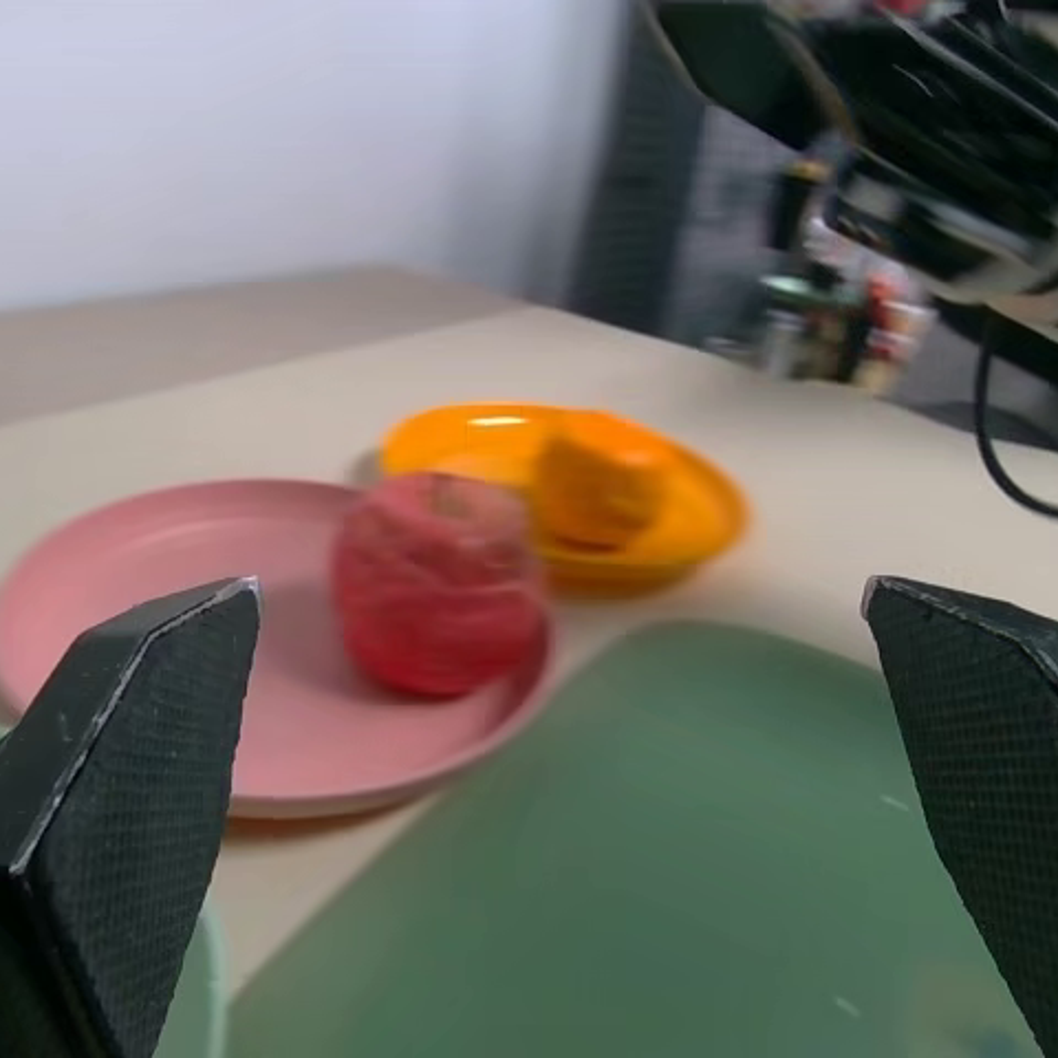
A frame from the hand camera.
[request] How wide should I open the fingers to get around the fruit at (437, 578) (inches)?
[reply] 2.8 inches wide.
